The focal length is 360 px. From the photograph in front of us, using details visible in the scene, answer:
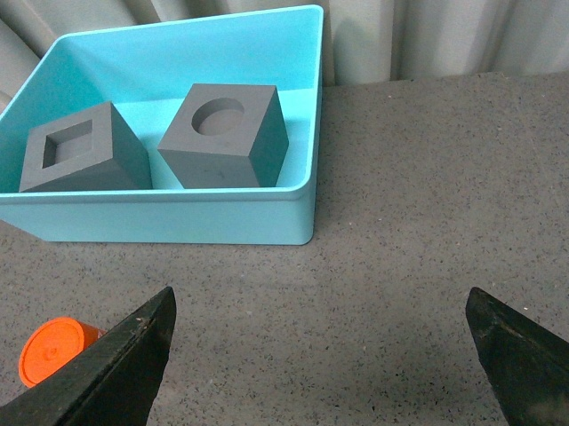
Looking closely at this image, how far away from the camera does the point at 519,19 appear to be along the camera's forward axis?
0.392 m

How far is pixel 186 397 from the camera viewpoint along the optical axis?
27.6 centimetres

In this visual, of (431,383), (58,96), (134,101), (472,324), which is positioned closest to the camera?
(472,324)

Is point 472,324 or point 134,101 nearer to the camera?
point 472,324

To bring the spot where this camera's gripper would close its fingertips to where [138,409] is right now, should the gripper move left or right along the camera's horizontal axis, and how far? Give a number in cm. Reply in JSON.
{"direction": "left", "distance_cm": 4.1}

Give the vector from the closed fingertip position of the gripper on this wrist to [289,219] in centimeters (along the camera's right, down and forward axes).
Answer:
(-0.5, -2.1, 18.2)

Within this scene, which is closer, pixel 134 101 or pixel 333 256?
pixel 333 256

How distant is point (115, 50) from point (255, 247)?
305mm

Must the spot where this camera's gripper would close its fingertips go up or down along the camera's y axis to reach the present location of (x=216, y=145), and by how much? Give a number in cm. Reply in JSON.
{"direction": "up", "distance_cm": 8.3}

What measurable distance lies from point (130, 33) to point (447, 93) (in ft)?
1.220

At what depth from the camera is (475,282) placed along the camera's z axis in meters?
0.286

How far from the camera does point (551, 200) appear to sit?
1.024 ft

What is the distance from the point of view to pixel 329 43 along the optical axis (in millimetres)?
421

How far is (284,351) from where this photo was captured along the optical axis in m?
0.282

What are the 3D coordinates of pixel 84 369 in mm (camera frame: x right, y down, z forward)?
(-38, 29, 66)

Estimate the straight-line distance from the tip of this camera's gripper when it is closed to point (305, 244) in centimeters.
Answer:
23.0

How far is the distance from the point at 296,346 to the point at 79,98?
402mm

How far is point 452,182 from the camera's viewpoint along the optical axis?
33.9 cm

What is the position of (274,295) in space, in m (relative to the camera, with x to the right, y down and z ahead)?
(-0.010, 0.069, 0.309)

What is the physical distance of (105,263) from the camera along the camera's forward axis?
1.172 feet

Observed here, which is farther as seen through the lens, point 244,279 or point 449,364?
point 244,279

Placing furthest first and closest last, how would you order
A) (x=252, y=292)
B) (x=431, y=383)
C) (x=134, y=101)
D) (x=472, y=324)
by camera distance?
(x=134, y=101) → (x=252, y=292) → (x=431, y=383) → (x=472, y=324)

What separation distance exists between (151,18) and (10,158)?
0.220 m

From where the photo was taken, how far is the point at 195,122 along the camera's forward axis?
1.088 feet

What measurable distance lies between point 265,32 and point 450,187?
0.257 metres

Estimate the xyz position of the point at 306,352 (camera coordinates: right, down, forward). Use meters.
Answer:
(0.017, 0.107, 0.279)

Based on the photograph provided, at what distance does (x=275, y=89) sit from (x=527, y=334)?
298mm
